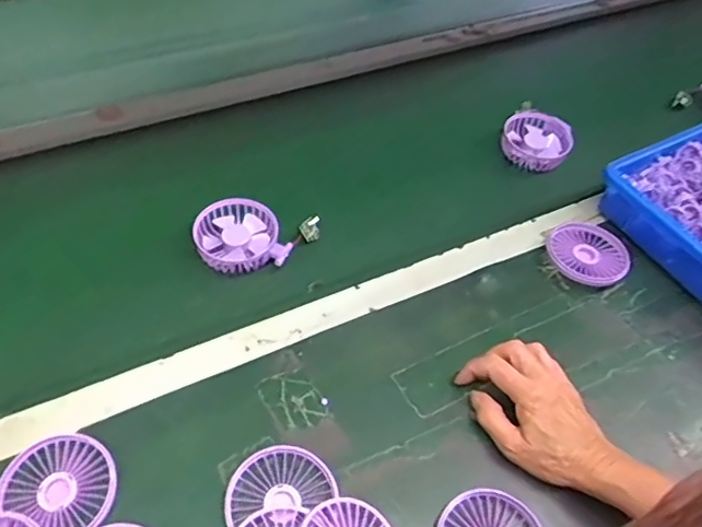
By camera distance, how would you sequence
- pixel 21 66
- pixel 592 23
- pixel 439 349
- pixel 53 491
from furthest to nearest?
pixel 592 23 → pixel 21 66 → pixel 439 349 → pixel 53 491

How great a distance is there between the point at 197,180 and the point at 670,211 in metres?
0.581

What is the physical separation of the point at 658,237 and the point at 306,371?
0.418 meters

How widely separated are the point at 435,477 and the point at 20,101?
789 millimetres

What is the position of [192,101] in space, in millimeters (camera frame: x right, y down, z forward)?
(-211, -217, 816)

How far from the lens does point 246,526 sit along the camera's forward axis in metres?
0.459

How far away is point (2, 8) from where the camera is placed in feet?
3.102

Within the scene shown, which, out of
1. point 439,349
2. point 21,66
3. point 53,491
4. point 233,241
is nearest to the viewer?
point 53,491

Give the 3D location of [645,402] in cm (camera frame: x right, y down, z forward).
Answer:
(28.4, 13.4, 58.8)

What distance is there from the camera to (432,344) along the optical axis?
0.599m

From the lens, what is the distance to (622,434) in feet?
1.836

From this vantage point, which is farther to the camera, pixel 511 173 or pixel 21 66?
pixel 21 66

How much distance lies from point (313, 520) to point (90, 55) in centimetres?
80.4

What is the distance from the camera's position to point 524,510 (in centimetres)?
50.8

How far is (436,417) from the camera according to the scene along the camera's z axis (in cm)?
55.1

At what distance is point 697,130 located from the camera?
2.496 feet

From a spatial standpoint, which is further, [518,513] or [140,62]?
[140,62]

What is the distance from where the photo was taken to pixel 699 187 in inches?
27.58

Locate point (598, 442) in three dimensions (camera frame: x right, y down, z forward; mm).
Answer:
(209, 151, 515)

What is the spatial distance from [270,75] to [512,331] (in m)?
0.508

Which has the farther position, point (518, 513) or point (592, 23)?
point (592, 23)

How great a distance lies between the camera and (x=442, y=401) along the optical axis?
565mm

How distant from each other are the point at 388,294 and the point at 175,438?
251mm
